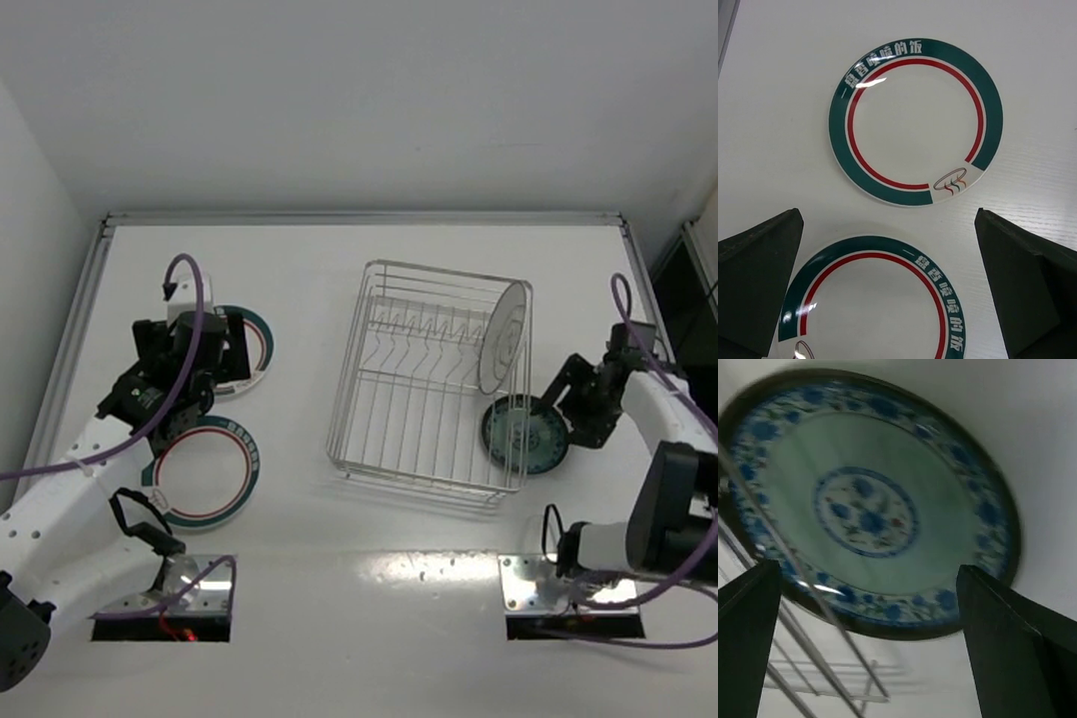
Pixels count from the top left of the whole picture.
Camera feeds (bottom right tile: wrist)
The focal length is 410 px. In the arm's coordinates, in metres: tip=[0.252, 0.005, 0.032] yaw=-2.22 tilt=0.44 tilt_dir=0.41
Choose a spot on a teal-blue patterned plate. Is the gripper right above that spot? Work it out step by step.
Teal-blue patterned plate: pixel (867, 503)
Where the gripper would land: (904, 505)
Gap right in the image ≈ -0.018 m
Gap up in the image ≈ -0.005 m
Image right, in the arm's axes = (cos(yaw), sin(yaw)) = (cos(-2.22), sin(-2.22)) = (-0.605, -0.797)
Image up, in the arm's axes = (-sin(yaw), cos(yaw)) = (0.797, -0.605)
Move = gap right · image right + gap up · image up = -0.018 · (-0.605, -0.797) + (-0.005) · (0.797, -0.605) = (0.007, 0.017) m
Goal = tip + move = (0.252, 0.005) + (0.007, 0.017) = (0.259, 0.022) m
Length of the move = √(0.007² + 0.017²) = 0.018 m
Lined up (within 0.02 m)? 0.018 < 0.02, so yes
